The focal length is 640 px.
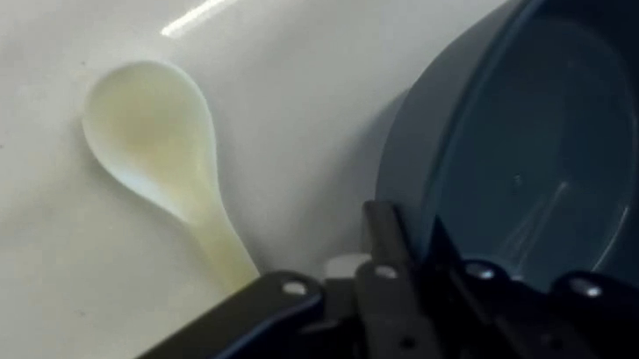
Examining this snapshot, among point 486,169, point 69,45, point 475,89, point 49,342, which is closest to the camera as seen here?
point 475,89

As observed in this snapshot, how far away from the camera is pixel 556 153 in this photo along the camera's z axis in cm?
23.9

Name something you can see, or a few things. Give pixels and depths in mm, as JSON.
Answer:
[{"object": "blue bowl", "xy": [554, 123], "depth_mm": 234}, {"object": "pale spoon", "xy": [154, 123], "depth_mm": 193}]

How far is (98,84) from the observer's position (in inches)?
7.13

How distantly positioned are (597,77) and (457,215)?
7.1cm

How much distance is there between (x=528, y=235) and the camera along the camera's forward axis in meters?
0.245

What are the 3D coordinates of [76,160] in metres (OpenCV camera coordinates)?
(-0.075, -0.006, 0.194)

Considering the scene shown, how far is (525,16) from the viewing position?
141 millimetres

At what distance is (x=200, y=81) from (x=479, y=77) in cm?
9.6

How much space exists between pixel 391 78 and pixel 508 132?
0.045 meters

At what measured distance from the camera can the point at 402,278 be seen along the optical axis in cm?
12.7

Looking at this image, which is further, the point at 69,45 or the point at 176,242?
the point at 176,242

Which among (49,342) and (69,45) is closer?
(69,45)

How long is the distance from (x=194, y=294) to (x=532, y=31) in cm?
14.5

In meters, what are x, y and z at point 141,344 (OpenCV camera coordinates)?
(-0.061, 0.057, 0.220)

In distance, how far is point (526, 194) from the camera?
23.8 cm

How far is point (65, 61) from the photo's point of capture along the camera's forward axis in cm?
18.5

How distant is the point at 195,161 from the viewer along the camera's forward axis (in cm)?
20.2
